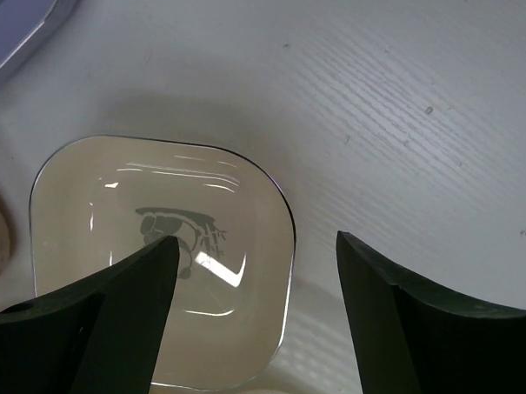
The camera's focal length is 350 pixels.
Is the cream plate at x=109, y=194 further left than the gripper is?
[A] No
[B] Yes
B
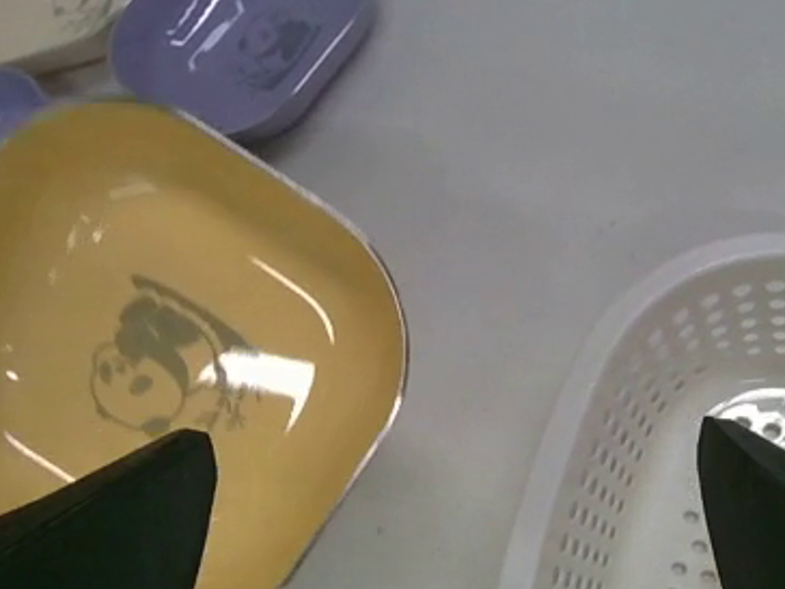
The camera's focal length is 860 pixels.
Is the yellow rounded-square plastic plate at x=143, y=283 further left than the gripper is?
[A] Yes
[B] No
A
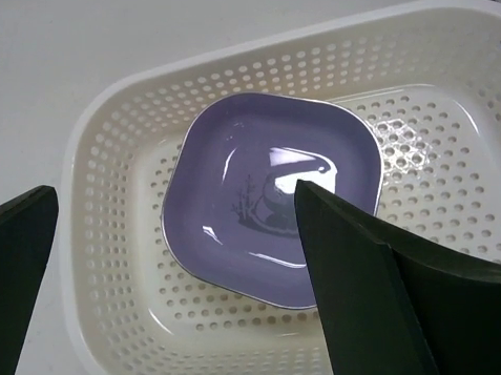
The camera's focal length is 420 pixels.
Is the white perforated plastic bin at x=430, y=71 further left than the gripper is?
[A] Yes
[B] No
B
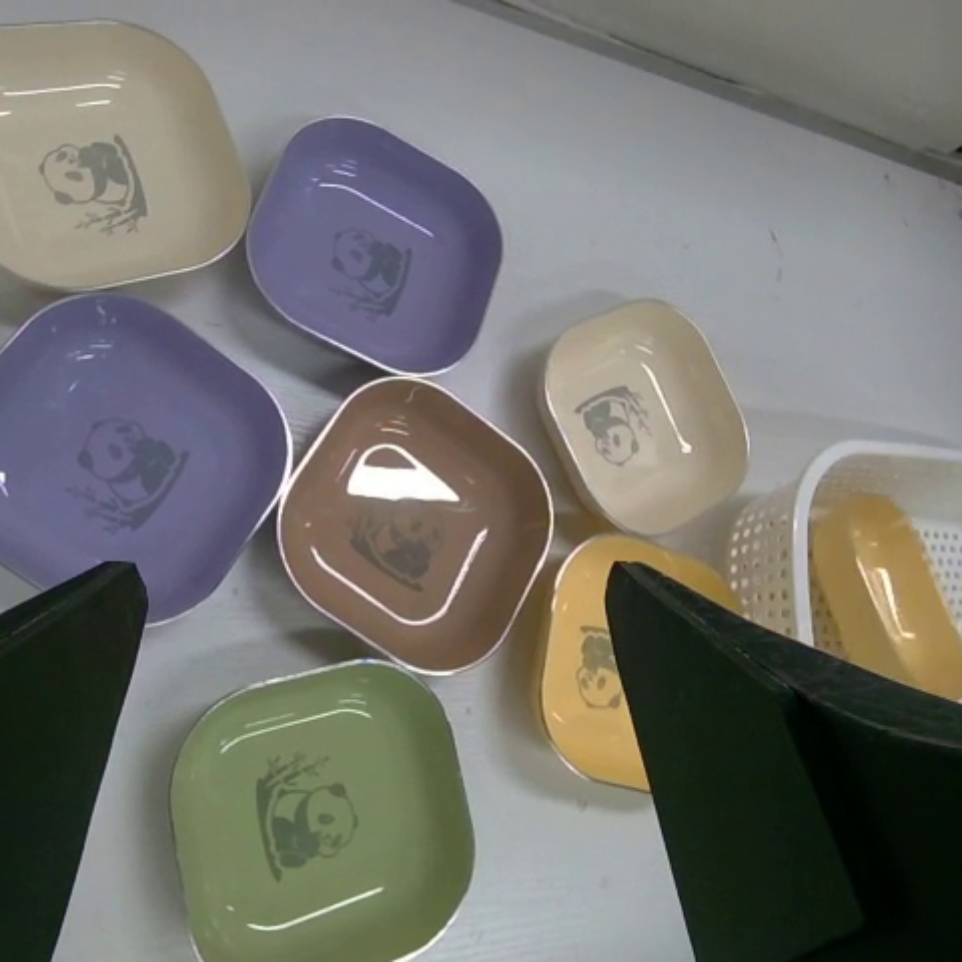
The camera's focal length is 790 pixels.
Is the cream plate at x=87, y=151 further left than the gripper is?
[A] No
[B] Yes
B
